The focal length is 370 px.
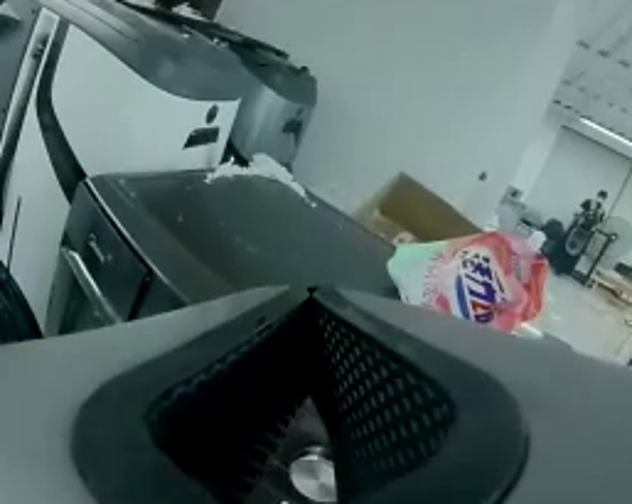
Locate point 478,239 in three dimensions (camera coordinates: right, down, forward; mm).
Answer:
(258, -9, 582)

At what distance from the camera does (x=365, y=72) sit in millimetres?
1581

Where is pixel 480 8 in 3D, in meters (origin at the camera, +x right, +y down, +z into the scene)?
(0.754, -1.016, 1.299)

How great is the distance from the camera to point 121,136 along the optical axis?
0.682 m

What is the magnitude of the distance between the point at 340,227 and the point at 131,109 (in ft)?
1.638

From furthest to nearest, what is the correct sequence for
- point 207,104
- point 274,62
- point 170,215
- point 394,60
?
point 394,60 > point 274,62 > point 207,104 > point 170,215

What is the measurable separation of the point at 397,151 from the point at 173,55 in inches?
47.81

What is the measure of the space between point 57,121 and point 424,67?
4.770ft

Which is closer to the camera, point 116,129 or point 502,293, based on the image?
point 502,293

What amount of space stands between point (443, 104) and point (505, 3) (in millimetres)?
544

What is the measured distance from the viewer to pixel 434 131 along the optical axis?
62.15 inches

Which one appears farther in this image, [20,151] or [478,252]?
[20,151]

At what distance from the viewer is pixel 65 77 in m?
0.618

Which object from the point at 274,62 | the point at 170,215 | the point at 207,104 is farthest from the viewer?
the point at 274,62

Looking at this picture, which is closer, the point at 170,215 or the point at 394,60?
the point at 170,215

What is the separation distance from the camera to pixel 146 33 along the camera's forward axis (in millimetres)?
627

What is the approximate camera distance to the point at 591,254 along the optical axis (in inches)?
215.41

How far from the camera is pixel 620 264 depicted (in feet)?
17.362

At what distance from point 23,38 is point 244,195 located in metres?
0.631

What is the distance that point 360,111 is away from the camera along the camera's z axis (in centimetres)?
165.4

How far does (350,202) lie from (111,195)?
1.413 metres

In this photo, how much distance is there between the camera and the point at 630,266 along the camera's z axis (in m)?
5.225

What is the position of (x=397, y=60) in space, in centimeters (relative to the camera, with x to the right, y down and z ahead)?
(38.3, -85.3, 151.0)
